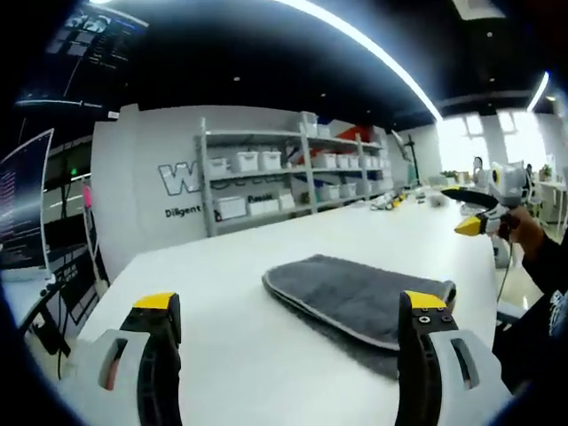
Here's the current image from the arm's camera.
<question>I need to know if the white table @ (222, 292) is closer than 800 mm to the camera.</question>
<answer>Yes.</answer>
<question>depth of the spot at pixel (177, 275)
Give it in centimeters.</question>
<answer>47.8 cm or so.</answer>
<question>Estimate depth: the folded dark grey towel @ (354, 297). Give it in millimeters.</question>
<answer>Estimated at 264 mm.</answer>
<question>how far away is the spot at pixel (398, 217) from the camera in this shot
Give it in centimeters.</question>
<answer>The spot at pixel (398, 217) sits about 84.1 cm away.</answer>
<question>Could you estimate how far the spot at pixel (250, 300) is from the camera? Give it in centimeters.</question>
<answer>33.2 cm.</answer>
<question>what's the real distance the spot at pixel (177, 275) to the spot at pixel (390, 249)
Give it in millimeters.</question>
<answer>Close to 633 mm.</answer>
